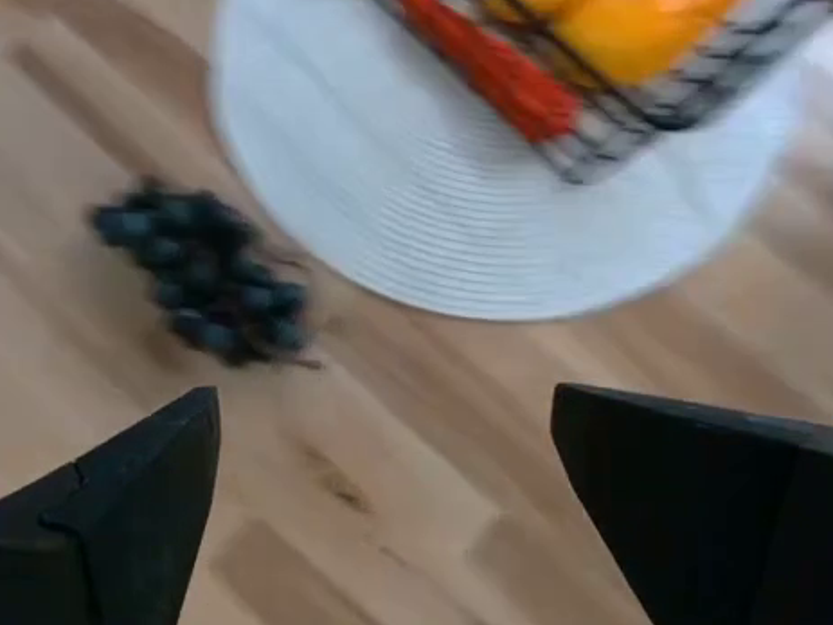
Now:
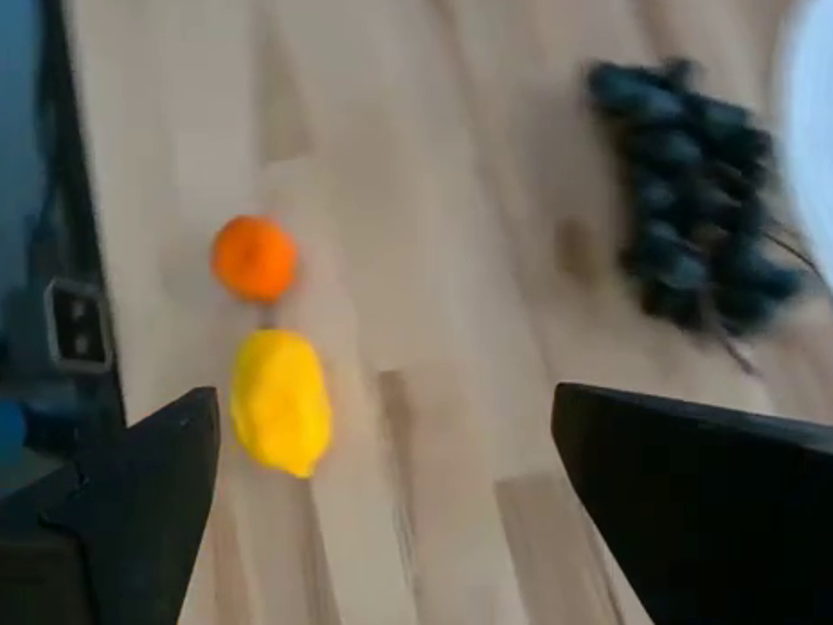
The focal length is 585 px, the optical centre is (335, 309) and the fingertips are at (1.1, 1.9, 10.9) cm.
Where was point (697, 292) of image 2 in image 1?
[246, 337]
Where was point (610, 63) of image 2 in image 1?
[98, 205]
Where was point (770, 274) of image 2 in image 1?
[273, 300]
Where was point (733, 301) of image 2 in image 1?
[265, 332]
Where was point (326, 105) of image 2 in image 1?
out of view
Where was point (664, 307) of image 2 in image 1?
[242, 356]
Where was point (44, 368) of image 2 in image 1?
out of view
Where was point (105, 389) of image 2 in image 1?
out of view
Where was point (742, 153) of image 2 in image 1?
[208, 230]
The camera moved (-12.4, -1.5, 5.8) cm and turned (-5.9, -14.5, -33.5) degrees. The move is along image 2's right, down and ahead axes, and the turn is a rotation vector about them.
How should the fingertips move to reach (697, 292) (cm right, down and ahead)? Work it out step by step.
Match in image 1: (246, 337)
Lens distortion: small
With the camera's turn undone = (246, 337) rotated by (5.9, 14.5, 33.5) degrees = (403, 268)
Parallax in x = 403 - 697 = -294 px
Pixels from centre = 403 - 335 = 68 px
Depth = (focal length × move right - pixels from centre × move ahead) / parallax = (585 × (-12.4) - 68 × 5.8) / (-294) = (-7254 - 394.4) / (-294) = -7648.4 / (-294) = 26.0 cm
Right of the camera = (x - centre x) × depth / focal length = (697 - 335) × 26.0 / 585 = 16.1 cm
Down from the camera = (y - centre y) × depth / focal length = (292 - 309) × 26.0 / 585 = -0.8 cm
Offset = (right, down, depth) - fingertips = (16.1, -0.8, 26.0) - (1.1, 1.9, 10.9) = (15.0, -2.7, 15.1) cm
Between the fingers? no
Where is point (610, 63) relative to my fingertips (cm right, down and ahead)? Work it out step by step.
Match in image 1: (98, 205)
Lens distortion: small
With the camera's turn undone = (98, 205) rotated by (5.9, 14.5, 33.5) degrees = (354, 80)
Parallax in x = 354 - 610 = -256 px
Pixels from centre = 354 - 335 = 19 px
Depth = (focal length × move right - pixels from centre × move ahead) / parallax = (585 × (-12.4) - 19 × 5.8) / (-256) = (-7254 - 110.2) / (-256) = -7364.2 / (-256) = 28.8 cm
Right of the camera ≈ 13.7 cm
Down from the camera ≈ -12.2 cm
Offset = (right, down, depth) - fingertips = (13.7, -12.2, 28.8) - (1.1, 1.9, 10.9) = (12.6, -14.1, 17.9) cm
Between the fingers? no
